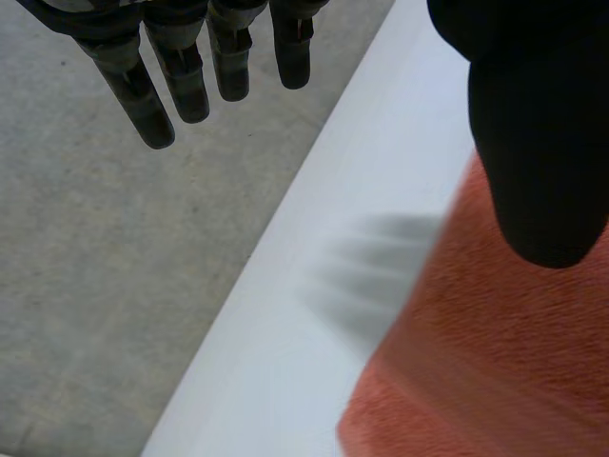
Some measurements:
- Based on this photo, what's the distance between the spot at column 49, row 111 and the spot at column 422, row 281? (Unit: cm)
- 46.6 cm
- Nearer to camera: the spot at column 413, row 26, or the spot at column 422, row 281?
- The spot at column 422, row 281
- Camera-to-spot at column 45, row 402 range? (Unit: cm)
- 45.5 cm
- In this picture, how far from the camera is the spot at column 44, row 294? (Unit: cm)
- 44.8 cm
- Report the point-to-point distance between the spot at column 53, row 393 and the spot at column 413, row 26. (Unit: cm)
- 63.2 cm
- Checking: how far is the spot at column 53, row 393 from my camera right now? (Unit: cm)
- 45.7 cm
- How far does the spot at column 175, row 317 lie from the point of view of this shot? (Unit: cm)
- 50.6 cm
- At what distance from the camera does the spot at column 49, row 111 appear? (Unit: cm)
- 43.8 cm
